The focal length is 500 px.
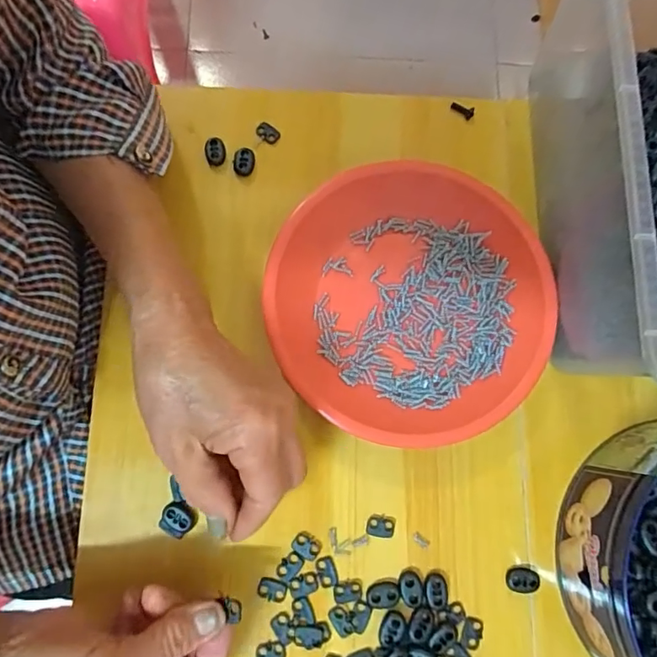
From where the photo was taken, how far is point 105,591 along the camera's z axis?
0.299 meters

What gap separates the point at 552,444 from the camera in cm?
39.5

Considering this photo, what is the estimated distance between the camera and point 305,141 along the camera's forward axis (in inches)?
15.34

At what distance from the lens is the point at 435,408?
0.343m

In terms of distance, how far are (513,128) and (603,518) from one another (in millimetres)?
284

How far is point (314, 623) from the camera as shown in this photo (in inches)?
12.69

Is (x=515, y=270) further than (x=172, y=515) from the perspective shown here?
Yes

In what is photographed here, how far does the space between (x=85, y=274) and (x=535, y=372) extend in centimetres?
32.4

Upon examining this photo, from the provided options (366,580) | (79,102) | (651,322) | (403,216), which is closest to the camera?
(651,322)

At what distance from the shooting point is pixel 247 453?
249mm

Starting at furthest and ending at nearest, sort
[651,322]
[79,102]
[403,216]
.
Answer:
[403,216]
[79,102]
[651,322]

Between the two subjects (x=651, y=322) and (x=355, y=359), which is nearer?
(x=651, y=322)

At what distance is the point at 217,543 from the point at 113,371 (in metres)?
0.135

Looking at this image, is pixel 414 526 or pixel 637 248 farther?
pixel 414 526

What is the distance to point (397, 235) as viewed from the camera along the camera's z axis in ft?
1.223

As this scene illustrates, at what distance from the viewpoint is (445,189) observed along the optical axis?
14.23 inches

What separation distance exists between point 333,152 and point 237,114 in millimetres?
77

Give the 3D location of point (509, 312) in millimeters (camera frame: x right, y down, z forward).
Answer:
(128, -12, 357)

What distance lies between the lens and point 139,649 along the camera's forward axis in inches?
9.98

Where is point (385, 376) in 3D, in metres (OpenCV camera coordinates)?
(0.040, 0.033, 0.352)

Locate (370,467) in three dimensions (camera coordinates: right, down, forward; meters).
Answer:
(0.028, 0.094, 0.343)

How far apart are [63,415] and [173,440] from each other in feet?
0.447

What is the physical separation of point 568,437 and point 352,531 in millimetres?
187
